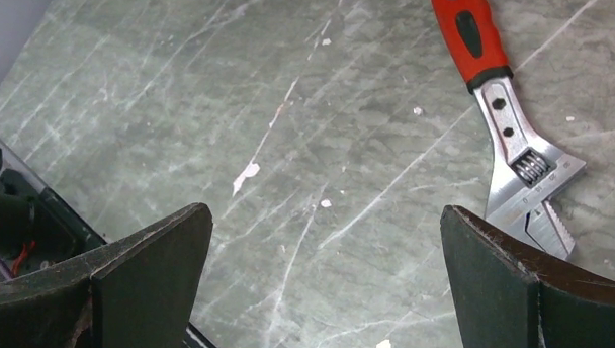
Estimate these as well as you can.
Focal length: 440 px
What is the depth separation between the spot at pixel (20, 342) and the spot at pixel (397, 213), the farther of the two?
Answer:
Just about 0.229m.
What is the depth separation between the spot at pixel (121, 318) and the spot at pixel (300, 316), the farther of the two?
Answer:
Just about 0.216m.
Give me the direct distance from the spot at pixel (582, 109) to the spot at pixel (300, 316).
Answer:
It's about 0.227m.
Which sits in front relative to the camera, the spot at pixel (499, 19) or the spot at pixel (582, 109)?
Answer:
That would be the spot at pixel (582, 109).
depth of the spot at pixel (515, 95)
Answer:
0.266m or so.
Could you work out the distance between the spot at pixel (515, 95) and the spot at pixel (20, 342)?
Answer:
It's about 0.273m.
